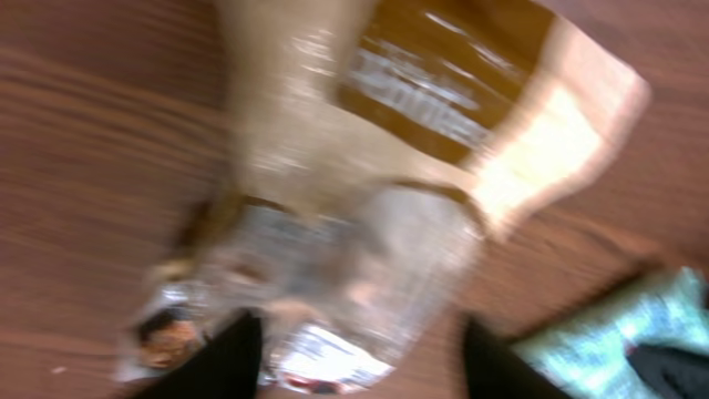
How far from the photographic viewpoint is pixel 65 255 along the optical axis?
187 millimetres

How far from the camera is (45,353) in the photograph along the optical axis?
21.9 centimetres

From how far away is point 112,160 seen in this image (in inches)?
6.46

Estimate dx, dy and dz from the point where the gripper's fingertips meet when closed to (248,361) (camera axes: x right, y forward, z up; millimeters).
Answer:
(-23, -16, -2)

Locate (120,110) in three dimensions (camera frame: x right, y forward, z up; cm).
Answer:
(-10.2, 15.4, 3.9)

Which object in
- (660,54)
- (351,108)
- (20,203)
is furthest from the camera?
(20,203)

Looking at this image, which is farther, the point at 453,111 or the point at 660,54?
the point at 660,54

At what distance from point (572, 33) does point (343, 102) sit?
8.4 centimetres

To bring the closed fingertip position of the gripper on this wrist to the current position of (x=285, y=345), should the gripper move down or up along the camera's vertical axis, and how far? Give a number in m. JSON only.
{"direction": "down", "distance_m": 0.039}

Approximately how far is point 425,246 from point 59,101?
168 millimetres

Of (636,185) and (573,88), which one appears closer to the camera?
(573,88)

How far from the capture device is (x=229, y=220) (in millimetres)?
150

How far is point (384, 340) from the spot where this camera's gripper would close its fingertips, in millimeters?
87

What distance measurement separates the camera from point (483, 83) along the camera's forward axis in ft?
0.40

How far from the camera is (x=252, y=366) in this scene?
8.1 cm

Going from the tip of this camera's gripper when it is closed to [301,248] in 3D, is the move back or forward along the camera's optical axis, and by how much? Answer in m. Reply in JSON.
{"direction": "forward", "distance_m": 0.056}

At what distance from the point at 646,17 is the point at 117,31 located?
0.21m

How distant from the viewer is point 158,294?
16.6 centimetres

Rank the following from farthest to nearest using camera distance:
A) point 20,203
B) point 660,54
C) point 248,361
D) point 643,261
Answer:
point 643,261
point 20,203
point 660,54
point 248,361

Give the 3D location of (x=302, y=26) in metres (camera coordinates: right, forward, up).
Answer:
(-0.017, 0.114, 0.056)

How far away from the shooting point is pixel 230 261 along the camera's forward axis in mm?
160

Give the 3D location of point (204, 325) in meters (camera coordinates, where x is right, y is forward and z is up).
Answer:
(-0.073, 0.172, -0.060)

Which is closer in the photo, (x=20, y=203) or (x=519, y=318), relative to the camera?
(x=20, y=203)

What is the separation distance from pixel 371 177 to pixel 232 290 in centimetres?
8.6

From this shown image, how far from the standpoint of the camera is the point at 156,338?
6.80 inches

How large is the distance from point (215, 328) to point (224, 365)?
120mm

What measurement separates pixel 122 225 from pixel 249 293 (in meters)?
0.07
